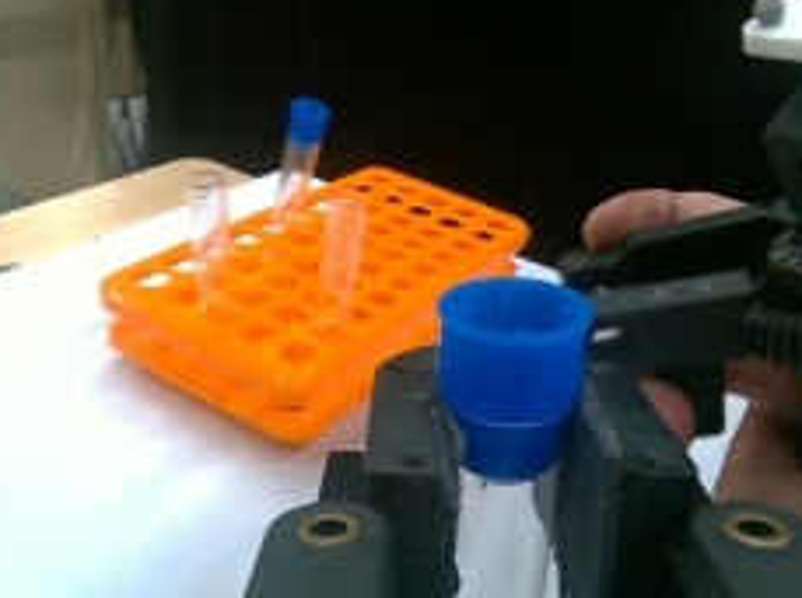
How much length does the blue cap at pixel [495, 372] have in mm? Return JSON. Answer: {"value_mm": 27}
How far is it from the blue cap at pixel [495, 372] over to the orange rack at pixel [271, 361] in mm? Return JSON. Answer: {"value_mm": 244}
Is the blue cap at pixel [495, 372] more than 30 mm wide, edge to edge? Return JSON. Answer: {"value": false}
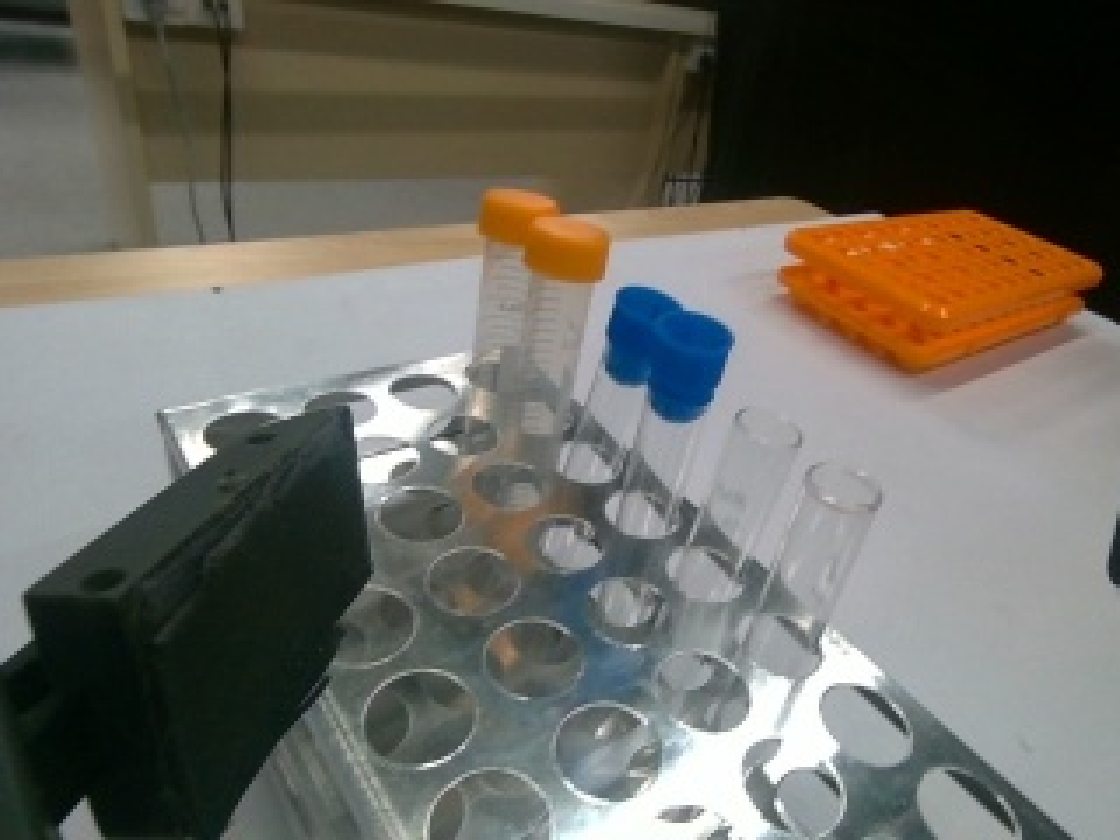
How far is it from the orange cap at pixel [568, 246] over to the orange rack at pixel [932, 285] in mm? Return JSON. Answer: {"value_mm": 337}
